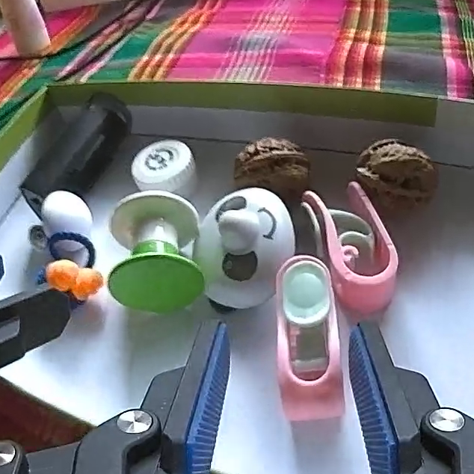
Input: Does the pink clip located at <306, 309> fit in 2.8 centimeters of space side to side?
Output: yes
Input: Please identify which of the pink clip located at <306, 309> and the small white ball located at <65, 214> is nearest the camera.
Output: pink clip
